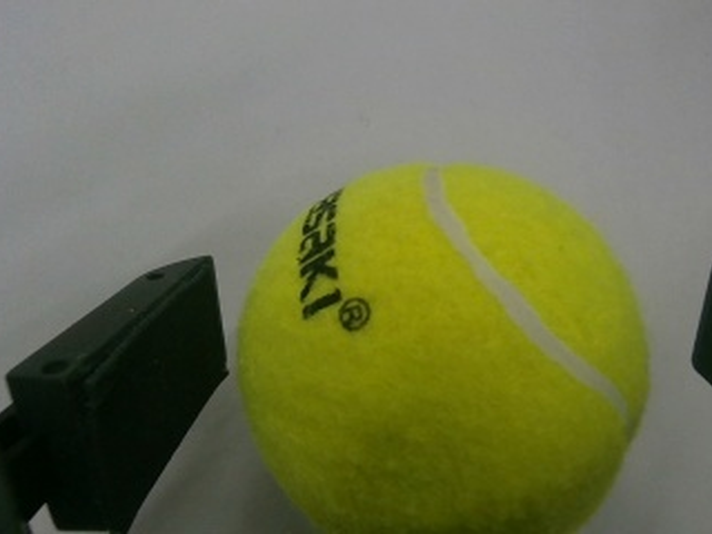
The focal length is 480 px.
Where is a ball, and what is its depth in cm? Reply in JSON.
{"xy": [443, 383], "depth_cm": 5.4}
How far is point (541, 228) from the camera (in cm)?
6.5
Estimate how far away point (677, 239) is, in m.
0.15
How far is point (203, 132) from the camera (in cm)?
13.0
